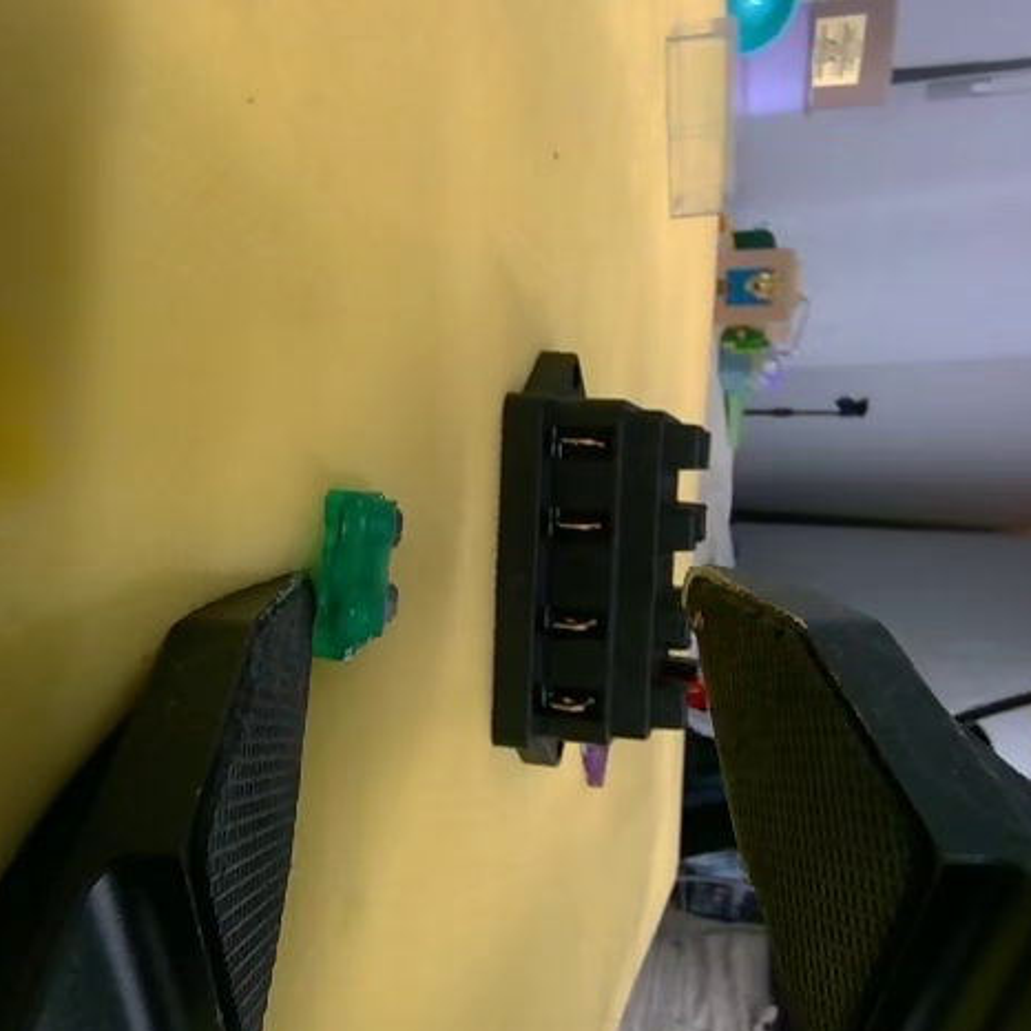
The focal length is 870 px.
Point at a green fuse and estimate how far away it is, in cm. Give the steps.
Position in the image: (357, 598)
Opposite edges: (352, 654), (362, 493)
Size in pixels = sqrt((362 - 352)**2 + (654 - 493)**2) = 161 px
True size ~ 1.9 cm
Distance from the camera = focal length * true size / size in pixels = 870 * 1.9 / 161 = 10.3 cm
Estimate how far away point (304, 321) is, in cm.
9.8
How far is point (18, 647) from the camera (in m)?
0.066
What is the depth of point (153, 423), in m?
0.076
